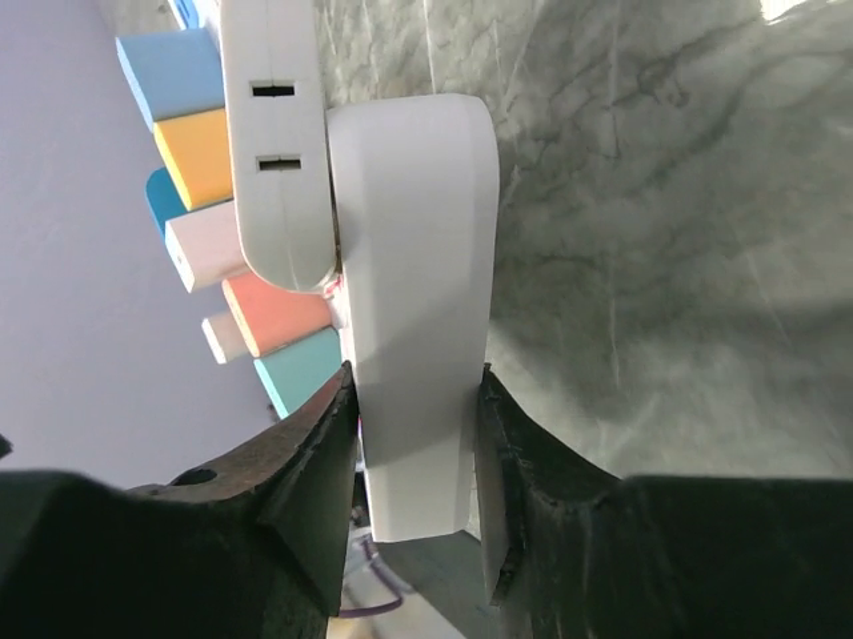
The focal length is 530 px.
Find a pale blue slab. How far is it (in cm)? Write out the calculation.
Location: (173, 67)
Opposite edges: (162, 34), (186, 114)
Span in the image = √((186 − 162)² + (114 − 34)²) = 84 px
Real span ≈ 4.1 cm
Depth = focal length × real span ÷ span in the image = 530 × 4.1 ÷ 84 = 25.9 cm
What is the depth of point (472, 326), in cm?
11.4
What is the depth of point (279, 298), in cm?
26.5
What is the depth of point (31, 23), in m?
0.70
